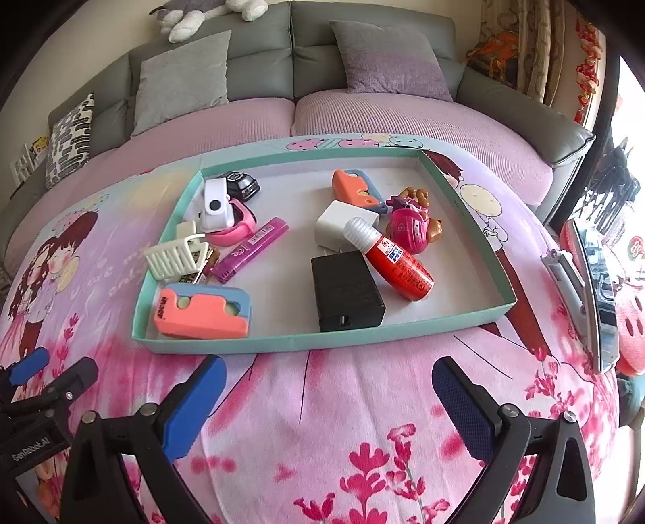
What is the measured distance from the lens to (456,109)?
0.565 meters

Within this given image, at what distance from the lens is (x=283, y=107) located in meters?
0.624

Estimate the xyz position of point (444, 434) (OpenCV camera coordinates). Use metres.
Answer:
(0.074, 0.095, 0.124)

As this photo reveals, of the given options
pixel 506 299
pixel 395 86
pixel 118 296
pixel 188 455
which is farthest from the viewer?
pixel 395 86

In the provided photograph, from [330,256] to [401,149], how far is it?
20.1 cm

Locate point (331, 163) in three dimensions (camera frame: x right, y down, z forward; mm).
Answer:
(6, -152, 283)

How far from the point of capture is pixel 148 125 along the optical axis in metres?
0.578

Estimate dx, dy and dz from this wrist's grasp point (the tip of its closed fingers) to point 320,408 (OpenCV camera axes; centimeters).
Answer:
(-0.5, 4.1, 1.2)

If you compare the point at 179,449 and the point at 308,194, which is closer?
the point at 179,449

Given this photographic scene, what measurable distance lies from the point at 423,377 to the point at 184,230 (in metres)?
0.230

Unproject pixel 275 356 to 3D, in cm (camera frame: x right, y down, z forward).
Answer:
(-3.6, 4.9, 16.3)

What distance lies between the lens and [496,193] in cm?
26.5

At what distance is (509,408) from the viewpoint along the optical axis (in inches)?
2.39

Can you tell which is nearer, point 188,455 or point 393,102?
point 188,455

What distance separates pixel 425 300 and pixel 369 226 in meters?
0.072

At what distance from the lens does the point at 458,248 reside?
209mm

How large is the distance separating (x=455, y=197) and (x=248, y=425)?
0.269 m

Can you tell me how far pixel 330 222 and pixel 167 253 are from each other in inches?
5.33

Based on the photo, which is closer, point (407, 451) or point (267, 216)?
point (407, 451)

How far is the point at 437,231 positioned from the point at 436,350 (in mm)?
93

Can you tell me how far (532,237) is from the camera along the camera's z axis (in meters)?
0.223

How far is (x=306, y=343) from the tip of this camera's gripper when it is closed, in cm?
2.5

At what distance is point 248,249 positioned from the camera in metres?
0.203

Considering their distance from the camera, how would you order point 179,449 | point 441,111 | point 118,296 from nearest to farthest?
point 179,449 < point 118,296 < point 441,111

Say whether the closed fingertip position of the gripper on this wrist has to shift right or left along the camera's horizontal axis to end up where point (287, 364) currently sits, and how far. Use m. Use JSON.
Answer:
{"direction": "left", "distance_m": 0.028}

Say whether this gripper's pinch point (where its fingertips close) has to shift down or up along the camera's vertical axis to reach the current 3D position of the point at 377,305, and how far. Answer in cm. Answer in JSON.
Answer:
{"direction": "up", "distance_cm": 2.4}

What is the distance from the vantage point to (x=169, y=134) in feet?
1.620
